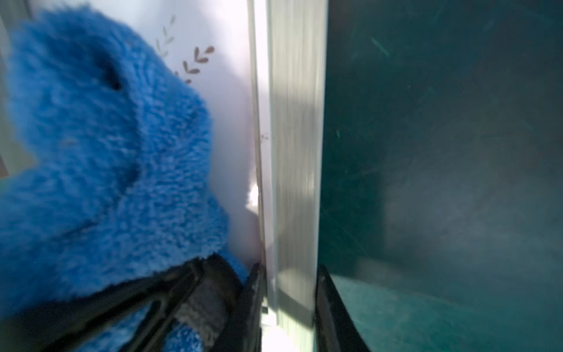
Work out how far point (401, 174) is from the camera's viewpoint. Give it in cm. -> Approximately 9 cm.
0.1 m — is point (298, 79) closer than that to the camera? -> Yes.
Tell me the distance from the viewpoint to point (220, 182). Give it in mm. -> Approximately 92 mm.
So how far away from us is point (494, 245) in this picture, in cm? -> Approximately 9 cm.
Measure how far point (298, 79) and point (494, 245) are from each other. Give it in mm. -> Approximately 108 mm.
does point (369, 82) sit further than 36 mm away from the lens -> Yes.
